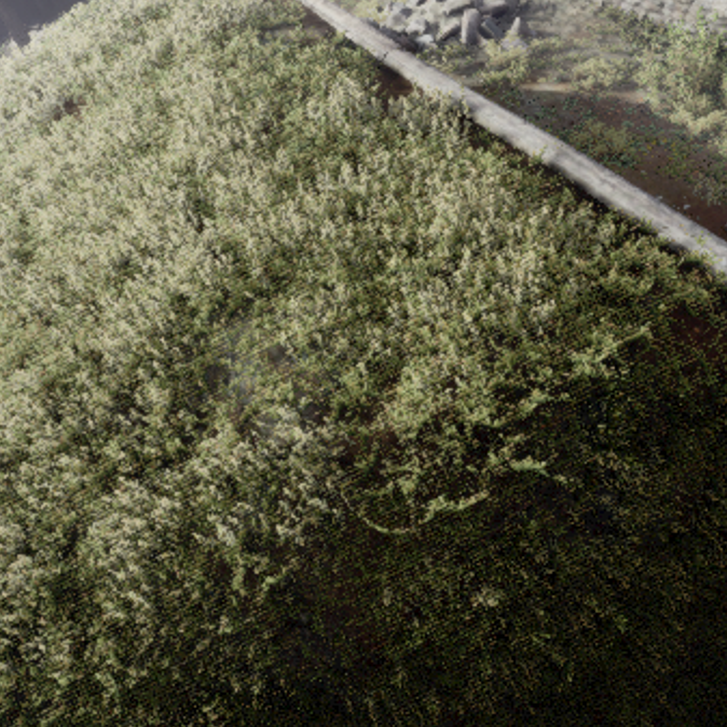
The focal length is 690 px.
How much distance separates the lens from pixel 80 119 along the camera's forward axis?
5881 millimetres

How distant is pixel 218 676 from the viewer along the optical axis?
372cm

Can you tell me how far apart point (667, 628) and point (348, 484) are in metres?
2.02

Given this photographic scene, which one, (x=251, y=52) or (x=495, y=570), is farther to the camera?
(x=251, y=52)

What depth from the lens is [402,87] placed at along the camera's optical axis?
5.66m

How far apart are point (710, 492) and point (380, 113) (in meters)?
3.34

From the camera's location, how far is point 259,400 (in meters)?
3.91

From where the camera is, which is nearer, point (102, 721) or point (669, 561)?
point (102, 721)

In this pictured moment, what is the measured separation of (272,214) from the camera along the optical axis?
449 centimetres

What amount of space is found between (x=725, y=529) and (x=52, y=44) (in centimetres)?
769

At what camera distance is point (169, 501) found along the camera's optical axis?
3.76 m

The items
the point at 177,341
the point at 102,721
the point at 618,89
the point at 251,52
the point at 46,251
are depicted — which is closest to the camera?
the point at 102,721

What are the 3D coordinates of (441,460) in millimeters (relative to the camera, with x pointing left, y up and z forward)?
(-399, -488, 3741)

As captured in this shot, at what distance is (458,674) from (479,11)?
1072 centimetres

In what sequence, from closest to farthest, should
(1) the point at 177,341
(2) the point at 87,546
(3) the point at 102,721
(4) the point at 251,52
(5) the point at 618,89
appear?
1. (3) the point at 102,721
2. (2) the point at 87,546
3. (1) the point at 177,341
4. (4) the point at 251,52
5. (5) the point at 618,89

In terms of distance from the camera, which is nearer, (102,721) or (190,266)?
(102,721)

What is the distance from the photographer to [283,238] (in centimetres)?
443

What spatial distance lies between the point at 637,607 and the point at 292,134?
3778mm

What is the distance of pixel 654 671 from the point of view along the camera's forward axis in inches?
165

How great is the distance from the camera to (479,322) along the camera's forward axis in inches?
152

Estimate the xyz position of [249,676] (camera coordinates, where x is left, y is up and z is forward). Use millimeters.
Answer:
(580, -1531, 3634)

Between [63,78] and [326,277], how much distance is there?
4192mm

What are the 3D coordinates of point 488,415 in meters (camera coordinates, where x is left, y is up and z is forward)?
(-0.65, -0.25, 3.73)
